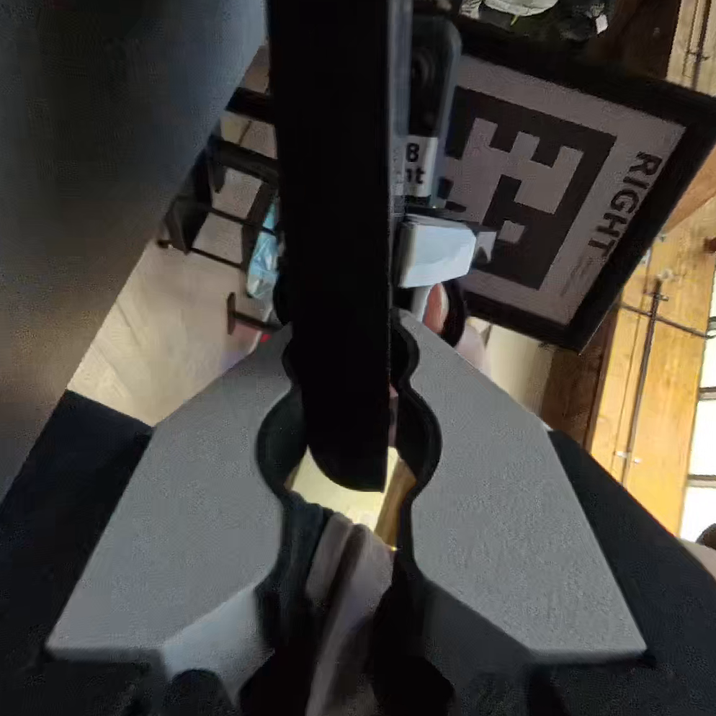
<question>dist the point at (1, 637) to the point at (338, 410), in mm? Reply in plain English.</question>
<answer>Straight-line distance, the point at (1, 637) to the point at (338, 410): 65 millimetres.</answer>
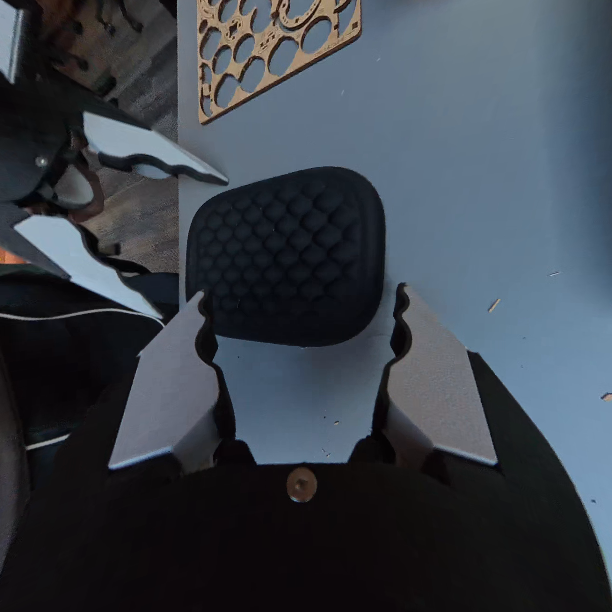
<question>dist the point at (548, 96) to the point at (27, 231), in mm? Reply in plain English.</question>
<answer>Straight-line distance, the point at (548, 96) to the point at (27, 231): 311 millimetres.</answer>
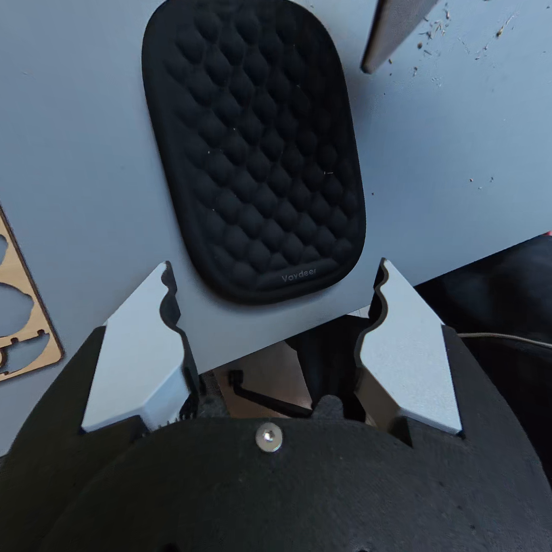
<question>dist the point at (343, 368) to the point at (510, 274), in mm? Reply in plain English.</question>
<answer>Straight-line distance, the point at (343, 368) to the point at (510, 274): 205 millimetres.</answer>
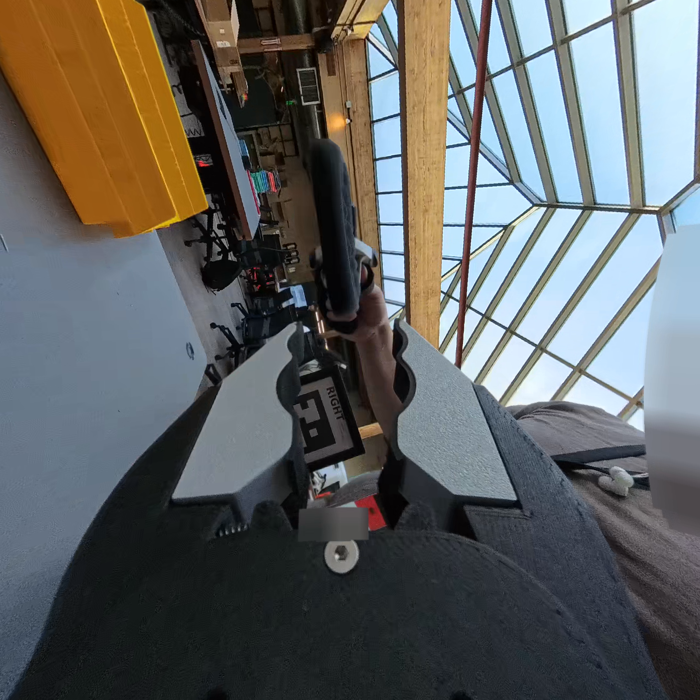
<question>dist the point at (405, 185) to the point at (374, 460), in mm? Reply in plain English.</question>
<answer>Straight-line distance, the point at (405, 185) to the point at (374, 460): 3848 millimetres.</answer>
